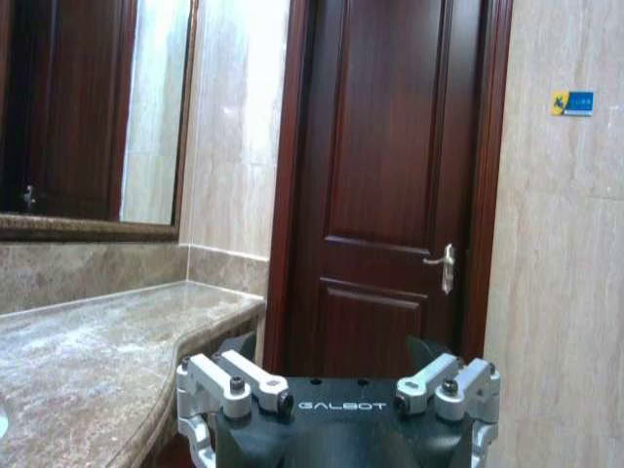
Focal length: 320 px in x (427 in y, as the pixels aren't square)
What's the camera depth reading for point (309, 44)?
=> about 135 cm
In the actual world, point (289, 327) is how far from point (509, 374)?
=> about 84 cm
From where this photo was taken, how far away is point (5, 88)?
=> about 126 cm
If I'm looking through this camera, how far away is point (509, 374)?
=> about 112 cm
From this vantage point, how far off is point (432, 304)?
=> about 127 cm
